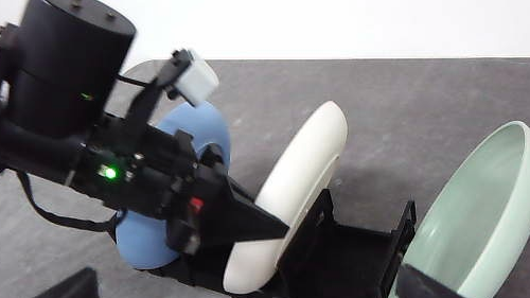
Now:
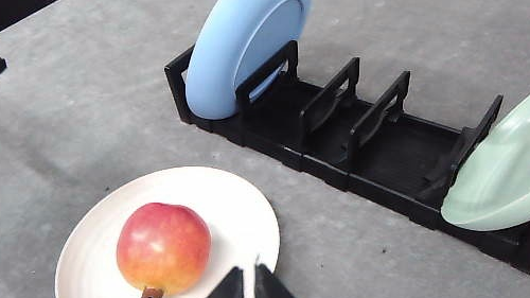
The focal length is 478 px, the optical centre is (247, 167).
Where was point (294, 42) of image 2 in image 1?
[222, 176]
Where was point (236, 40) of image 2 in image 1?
hidden
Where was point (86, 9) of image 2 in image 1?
hidden
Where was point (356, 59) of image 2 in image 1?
hidden
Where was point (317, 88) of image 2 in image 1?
hidden
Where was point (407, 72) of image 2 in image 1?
[326, 190]
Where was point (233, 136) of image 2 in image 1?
[183, 277]
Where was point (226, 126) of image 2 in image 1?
[174, 269]
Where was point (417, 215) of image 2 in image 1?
out of view
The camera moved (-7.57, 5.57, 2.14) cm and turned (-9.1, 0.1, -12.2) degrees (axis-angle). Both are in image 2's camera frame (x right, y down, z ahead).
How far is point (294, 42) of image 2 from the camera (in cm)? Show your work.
Match in image 1: (222, 176)
Lens distortion: small
Without the rotation = (222, 176) rotated by (9.1, -0.1, 12.2) degrees = (228, 95)
Disparity in x = 228 - 294 = -66 px
Pixels from centre = 228 - 247 = -19 px
Depth = (focal length * move right - pixels from centre * move ahead) / disparity = (478 * (-7.57) - (-19) * 2.14) / (-66) = (-3618.46 - (-40.66)) / (-66) = -3577.8 / (-66) = 54.2 cm
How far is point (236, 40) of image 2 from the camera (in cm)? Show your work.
Match in image 1: hidden, so can't triangulate
Depth ≈ 43.7 cm
